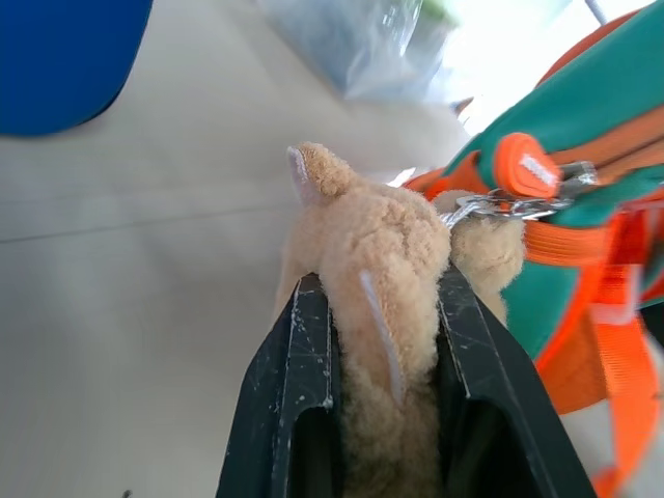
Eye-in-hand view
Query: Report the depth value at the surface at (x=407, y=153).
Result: 48.2 cm.
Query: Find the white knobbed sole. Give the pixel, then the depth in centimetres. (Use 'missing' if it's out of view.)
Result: missing
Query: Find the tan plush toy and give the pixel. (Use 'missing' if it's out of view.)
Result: (x=379, y=270)
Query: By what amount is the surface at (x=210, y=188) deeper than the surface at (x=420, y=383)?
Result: 20.1 cm.
